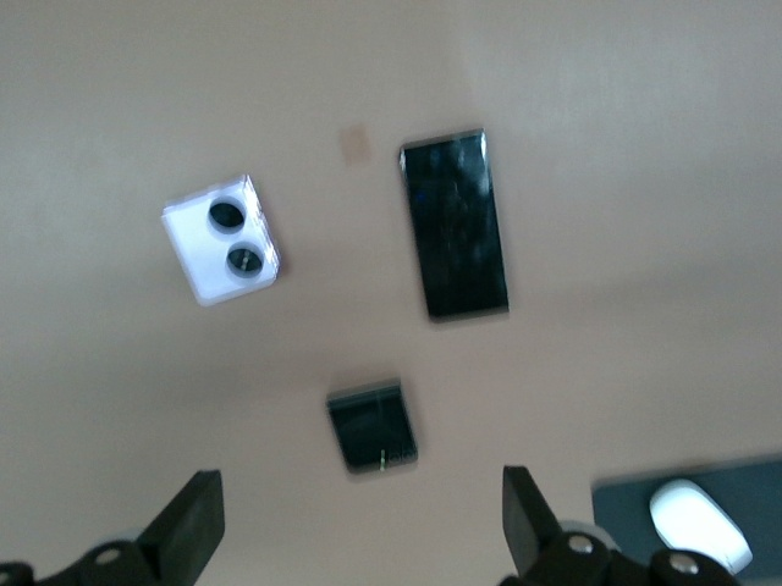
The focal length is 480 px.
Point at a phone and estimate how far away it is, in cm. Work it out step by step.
Pixel: (446, 171)
Edges: (440, 137), (469, 316)
Apparent size = sqrt((469 - 440)^2 + (316 - 137)^2) = 181 px
Actual size: about 15.7 cm
Distance from the camera = focal length * actual size / apparent size = 480 * 15.7 / 181 = 41.6 cm
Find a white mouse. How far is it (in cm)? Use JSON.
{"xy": [690, 521], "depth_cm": 45.8}
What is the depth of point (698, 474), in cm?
46.8
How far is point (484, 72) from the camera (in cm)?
37.9
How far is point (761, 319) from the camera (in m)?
0.428
